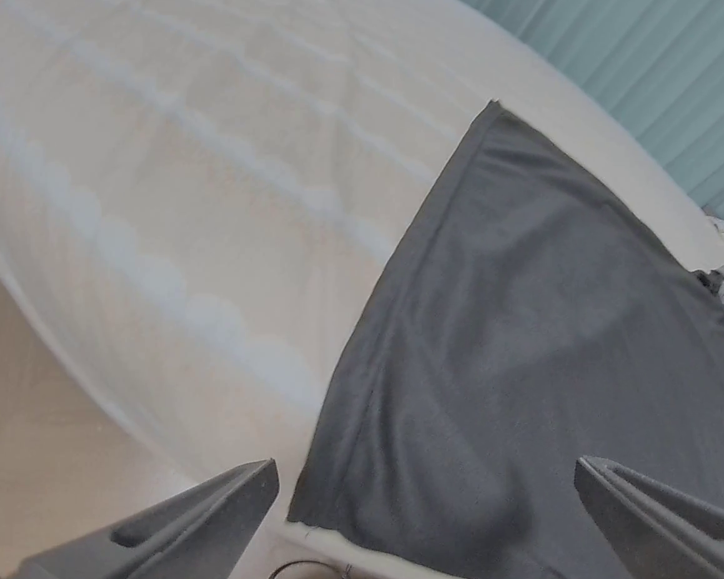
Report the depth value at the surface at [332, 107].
About 8 in from the camera.
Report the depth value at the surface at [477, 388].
About 5 in from the camera.
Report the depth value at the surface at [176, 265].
About 5 in from the camera.
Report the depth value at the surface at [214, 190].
About 6 in from the camera.
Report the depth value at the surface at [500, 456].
About 5 in from the camera.
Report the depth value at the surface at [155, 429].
About 5 in from the camera.
